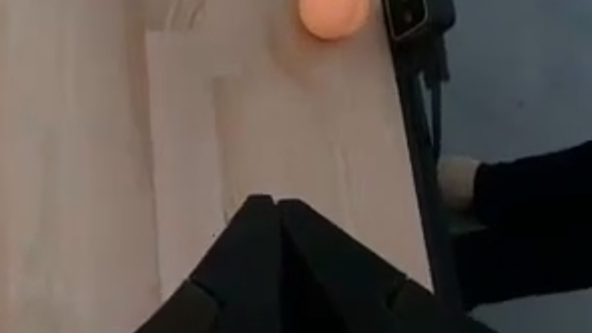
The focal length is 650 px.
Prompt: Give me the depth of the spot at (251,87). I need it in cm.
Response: ~47.2 cm

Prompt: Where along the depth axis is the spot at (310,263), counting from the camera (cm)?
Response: ~8.3 cm

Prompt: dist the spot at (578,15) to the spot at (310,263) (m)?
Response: ~1.856 m

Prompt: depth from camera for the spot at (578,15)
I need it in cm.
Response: ~174.4 cm

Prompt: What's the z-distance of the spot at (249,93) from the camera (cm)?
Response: ~47.0 cm

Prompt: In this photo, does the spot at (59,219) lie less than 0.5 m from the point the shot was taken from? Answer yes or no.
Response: yes

